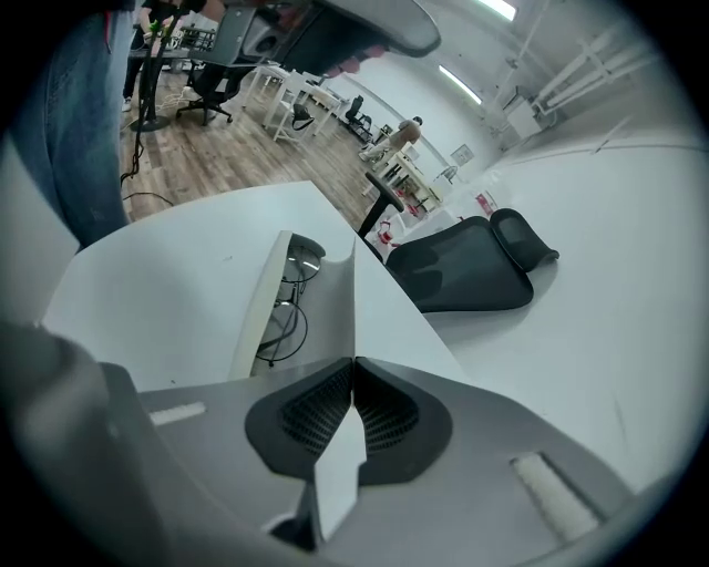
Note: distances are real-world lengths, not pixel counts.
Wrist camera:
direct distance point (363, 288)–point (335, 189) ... 205 centimetres
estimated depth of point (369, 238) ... 106 centimetres
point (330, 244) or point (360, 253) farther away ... Point (360, 253)
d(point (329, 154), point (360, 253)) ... 296 centimetres
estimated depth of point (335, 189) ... 195 centimetres
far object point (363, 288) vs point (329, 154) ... Point (329, 154)
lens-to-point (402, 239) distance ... 128 centimetres
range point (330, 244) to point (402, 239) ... 115 centimetres
